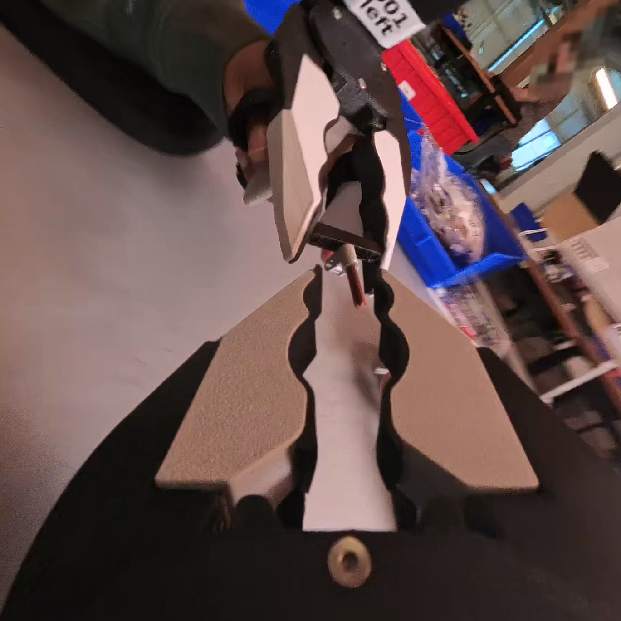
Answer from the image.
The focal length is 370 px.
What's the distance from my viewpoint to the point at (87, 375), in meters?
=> 0.177 meters
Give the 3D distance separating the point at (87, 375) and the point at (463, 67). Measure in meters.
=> 3.773 meters
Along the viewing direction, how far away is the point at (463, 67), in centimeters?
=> 296.4 centimeters
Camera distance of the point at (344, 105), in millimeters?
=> 201 millimeters
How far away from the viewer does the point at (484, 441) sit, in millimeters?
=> 67 millimeters
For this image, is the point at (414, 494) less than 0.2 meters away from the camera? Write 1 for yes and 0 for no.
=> 1
